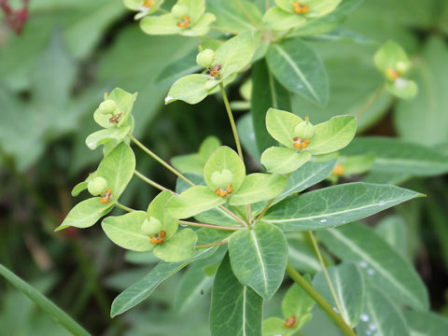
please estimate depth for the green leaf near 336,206 27.5 centimeters
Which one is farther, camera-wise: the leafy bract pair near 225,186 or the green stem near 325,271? The green stem
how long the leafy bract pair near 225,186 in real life 3.5 centimeters
